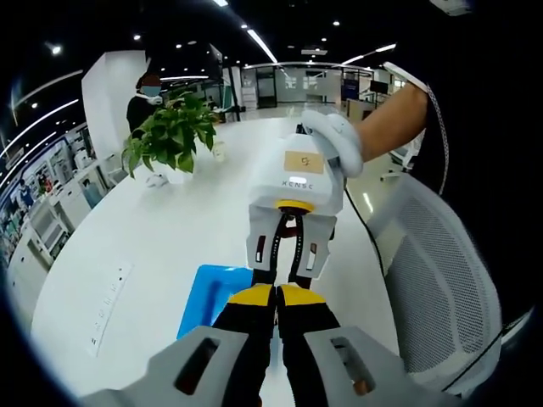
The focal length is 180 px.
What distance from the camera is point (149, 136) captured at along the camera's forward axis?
455 millimetres

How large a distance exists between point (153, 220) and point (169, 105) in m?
0.40

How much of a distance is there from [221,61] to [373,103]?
418.4 cm

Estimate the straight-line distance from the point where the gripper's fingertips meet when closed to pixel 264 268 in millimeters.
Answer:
53

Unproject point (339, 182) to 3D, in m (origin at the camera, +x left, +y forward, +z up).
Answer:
(-0.049, 0.126, 0.016)

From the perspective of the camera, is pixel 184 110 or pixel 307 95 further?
pixel 307 95

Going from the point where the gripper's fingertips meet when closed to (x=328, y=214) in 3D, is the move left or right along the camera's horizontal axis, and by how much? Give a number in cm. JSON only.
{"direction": "right", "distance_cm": 3.8}

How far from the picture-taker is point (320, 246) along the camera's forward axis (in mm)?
166

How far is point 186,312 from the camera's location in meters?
0.21

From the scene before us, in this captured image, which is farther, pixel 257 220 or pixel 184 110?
pixel 184 110

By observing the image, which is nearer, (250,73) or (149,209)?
(149,209)

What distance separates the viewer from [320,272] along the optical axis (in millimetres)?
162

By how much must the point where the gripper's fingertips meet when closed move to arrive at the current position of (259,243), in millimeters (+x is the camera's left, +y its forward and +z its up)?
(18, 55, 20)

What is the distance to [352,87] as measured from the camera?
4.85 m

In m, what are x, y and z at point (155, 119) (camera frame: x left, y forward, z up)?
(0.434, 0.496, 0.311)

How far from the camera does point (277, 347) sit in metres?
0.20

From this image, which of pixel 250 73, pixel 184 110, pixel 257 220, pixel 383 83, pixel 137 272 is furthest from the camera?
pixel 250 73

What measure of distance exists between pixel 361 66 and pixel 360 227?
6.83m

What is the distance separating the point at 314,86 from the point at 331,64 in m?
1.14

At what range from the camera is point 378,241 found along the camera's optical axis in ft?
1.21

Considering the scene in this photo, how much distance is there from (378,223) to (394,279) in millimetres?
138

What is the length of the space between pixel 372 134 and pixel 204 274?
358mm

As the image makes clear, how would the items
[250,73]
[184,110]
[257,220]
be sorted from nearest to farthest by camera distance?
1. [257,220]
2. [184,110]
3. [250,73]

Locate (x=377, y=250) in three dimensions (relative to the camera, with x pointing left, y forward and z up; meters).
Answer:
(-0.225, 0.332, -0.101)

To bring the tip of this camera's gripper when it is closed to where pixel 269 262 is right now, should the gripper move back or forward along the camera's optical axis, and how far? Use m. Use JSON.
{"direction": "forward", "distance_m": 0.051}

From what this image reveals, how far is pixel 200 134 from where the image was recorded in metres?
0.54

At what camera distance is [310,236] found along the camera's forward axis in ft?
0.55
